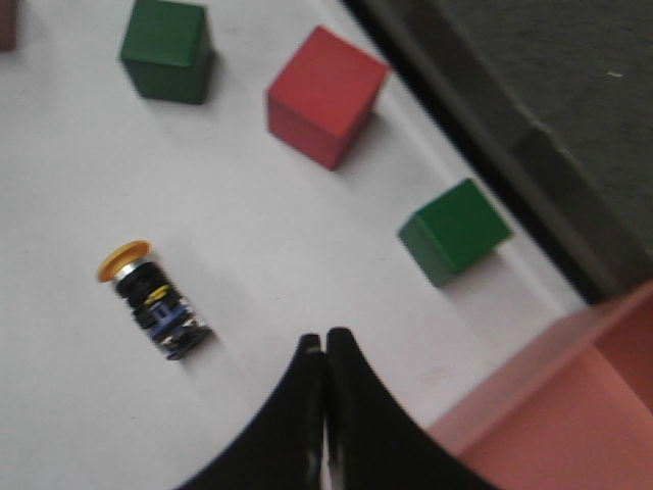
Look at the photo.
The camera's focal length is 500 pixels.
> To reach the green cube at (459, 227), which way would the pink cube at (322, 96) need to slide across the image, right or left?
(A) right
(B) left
A
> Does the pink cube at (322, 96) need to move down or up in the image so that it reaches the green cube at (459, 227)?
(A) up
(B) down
B
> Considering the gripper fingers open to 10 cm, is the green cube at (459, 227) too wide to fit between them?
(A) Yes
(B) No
B
